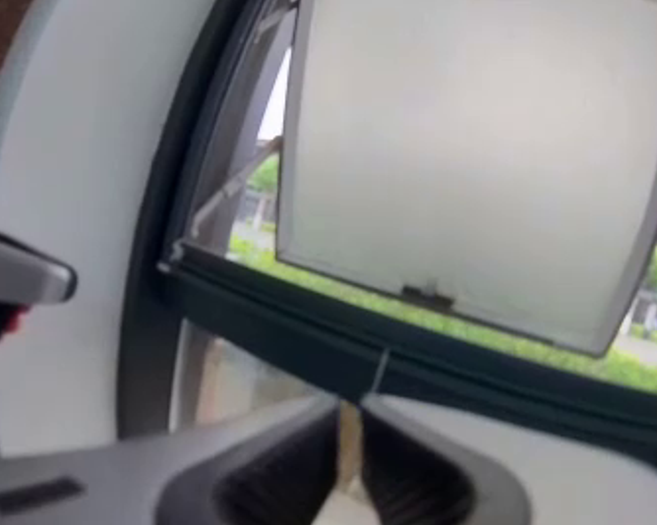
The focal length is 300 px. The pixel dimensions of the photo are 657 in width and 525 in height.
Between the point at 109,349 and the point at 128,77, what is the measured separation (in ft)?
1.59

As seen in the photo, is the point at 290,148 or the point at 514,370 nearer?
the point at 514,370

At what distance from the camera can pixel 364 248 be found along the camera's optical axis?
0.69m

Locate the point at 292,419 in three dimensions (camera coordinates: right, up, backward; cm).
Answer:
(-1.2, -5.1, -9.0)

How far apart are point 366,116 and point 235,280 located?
1.442 ft

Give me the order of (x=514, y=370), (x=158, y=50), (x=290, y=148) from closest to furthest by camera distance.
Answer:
(x=514, y=370) → (x=158, y=50) → (x=290, y=148)

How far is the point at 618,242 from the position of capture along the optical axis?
0.43m

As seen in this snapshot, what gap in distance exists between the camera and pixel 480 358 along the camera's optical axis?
0.30 metres

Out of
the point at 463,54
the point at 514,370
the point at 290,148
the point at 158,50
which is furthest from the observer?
the point at 290,148

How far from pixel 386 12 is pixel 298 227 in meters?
0.55

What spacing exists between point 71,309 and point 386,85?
72.6 cm

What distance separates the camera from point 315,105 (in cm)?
64.4

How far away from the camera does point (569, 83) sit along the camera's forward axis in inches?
15.52

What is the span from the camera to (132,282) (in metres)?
0.49

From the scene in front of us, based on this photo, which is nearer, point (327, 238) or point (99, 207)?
point (99, 207)

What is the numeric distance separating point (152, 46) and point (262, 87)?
262mm

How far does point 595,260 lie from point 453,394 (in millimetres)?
440

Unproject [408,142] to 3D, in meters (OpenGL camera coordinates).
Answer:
(0.164, 0.250, -0.575)

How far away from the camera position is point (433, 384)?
0.31 meters

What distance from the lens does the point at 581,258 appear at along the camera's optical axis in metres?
0.47

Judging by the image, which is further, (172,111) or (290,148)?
(290,148)

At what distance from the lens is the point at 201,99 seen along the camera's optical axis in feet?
1.55

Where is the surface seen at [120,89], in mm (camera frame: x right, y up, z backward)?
(-333, 271, -378)
